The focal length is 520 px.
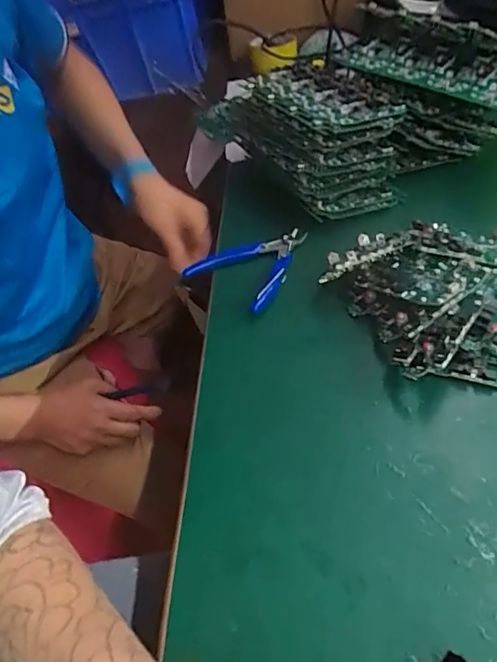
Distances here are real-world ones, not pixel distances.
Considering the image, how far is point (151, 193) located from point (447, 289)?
363 mm

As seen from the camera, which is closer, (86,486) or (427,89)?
(427,89)

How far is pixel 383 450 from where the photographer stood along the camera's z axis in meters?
0.363

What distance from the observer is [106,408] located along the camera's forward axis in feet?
2.101

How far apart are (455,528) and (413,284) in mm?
189

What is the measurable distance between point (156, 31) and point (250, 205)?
38.1cm

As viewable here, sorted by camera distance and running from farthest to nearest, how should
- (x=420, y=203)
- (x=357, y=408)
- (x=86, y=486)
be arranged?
(x=86, y=486), (x=420, y=203), (x=357, y=408)

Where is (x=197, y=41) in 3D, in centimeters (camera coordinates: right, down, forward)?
(-8.5, -48.4, 87.8)

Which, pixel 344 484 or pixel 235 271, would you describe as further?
pixel 235 271

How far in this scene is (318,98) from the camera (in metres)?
0.573

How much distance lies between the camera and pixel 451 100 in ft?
1.803

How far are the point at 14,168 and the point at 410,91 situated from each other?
1.380 feet

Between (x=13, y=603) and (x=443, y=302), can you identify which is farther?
(x=443, y=302)

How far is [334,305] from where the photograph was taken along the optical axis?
466 mm

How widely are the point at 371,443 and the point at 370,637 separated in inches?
4.93

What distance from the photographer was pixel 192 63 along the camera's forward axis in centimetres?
89.8

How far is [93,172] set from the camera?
45.64 inches

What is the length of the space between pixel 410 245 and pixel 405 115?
0.176 meters

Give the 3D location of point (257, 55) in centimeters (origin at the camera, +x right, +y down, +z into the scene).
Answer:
(1.6, -48.4, 92.2)

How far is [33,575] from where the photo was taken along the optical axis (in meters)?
0.290

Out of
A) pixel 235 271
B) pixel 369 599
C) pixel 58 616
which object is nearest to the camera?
pixel 58 616

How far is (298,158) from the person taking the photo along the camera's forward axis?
55.1cm

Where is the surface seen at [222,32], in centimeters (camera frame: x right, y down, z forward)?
(-4.7, -53.8, 94.4)
